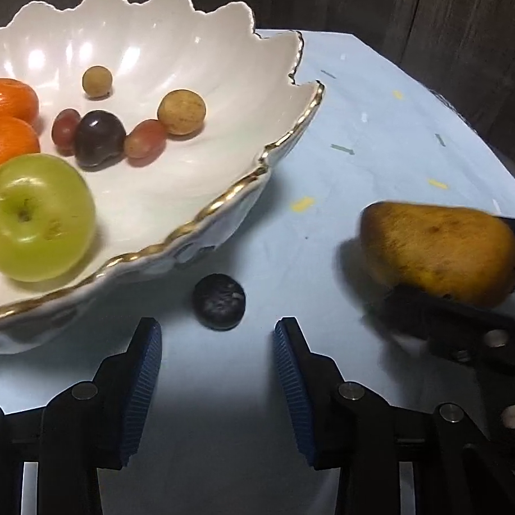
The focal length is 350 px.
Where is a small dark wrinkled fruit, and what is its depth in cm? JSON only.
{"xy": [217, 299], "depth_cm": 12.5}
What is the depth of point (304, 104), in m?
0.113
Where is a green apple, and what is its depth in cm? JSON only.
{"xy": [36, 220], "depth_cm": 10.2}
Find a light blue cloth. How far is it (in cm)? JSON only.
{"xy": [220, 501], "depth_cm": 8.8}
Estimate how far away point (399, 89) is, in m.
0.255
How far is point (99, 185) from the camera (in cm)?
16.3
